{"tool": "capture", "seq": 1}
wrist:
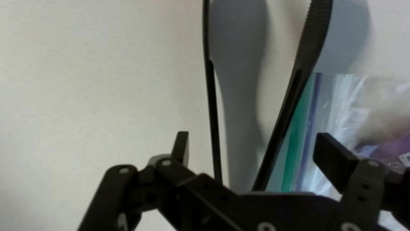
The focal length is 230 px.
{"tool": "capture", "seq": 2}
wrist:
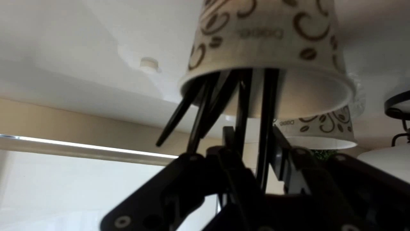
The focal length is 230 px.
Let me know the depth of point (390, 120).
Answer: Looking through the camera, point (390, 120) is about 54.1 cm away.
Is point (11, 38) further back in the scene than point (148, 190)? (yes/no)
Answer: yes
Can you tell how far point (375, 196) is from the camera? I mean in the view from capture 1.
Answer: Looking through the camera, point (375, 196) is about 8.6 cm away.
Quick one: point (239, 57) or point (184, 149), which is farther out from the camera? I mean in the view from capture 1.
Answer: Seen from the camera, of point (184, 149) and point (239, 57) the further one is point (239, 57).
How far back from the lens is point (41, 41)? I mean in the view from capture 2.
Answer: The picture puts point (41, 41) at a depth of 34.0 cm.
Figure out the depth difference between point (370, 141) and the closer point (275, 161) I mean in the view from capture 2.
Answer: Seen from the camera, point (370, 141) lies further off than point (275, 161) by about 66.9 cm.
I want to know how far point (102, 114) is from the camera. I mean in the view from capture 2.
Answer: In camera coordinates, point (102, 114) has a depth of 83.0 cm.
